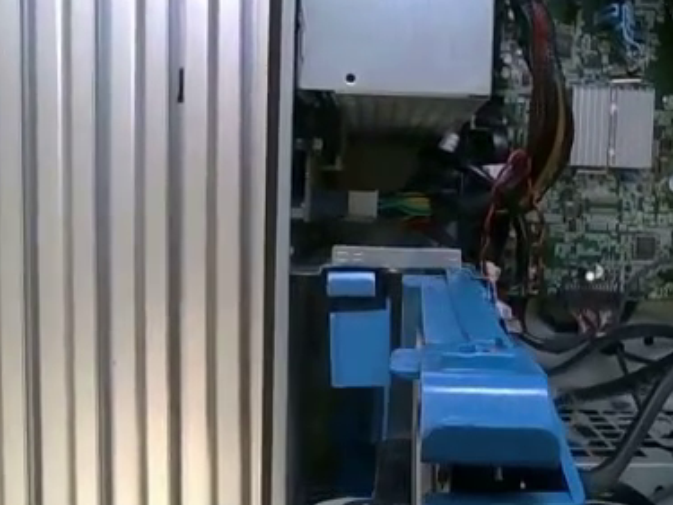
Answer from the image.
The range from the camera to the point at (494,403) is 10.4 cm.
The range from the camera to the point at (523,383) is 10.9 cm.
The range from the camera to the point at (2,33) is 39.2 cm.
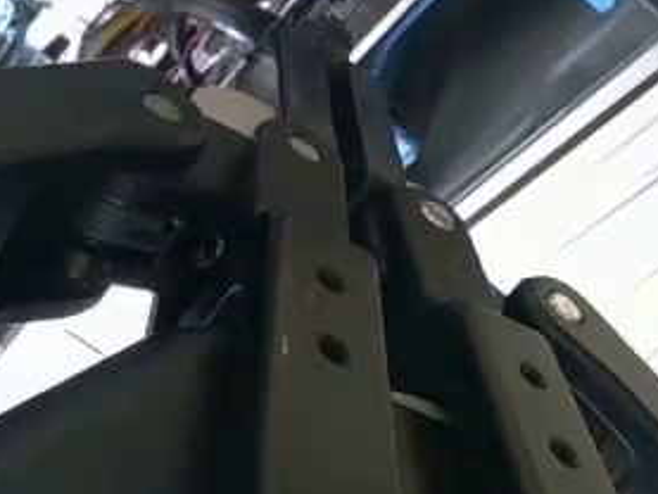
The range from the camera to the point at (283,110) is 13.1 cm.
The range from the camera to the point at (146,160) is 10.8 cm.
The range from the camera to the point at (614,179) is 43.1 cm.
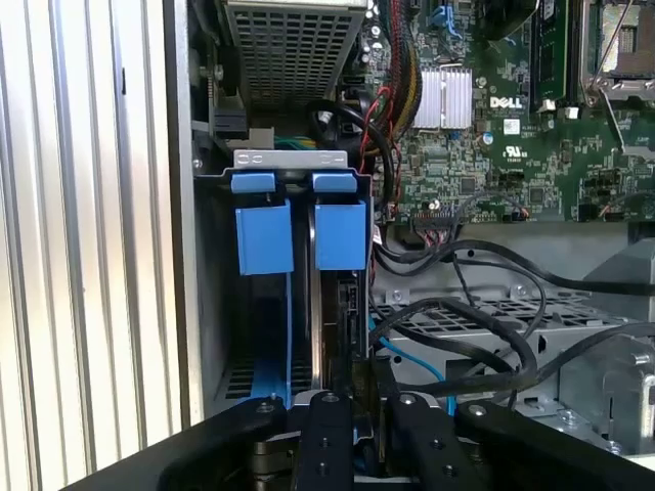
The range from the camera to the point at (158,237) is 29.9 cm.
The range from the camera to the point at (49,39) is 27.9 cm.
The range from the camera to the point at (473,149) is 30.6 cm.
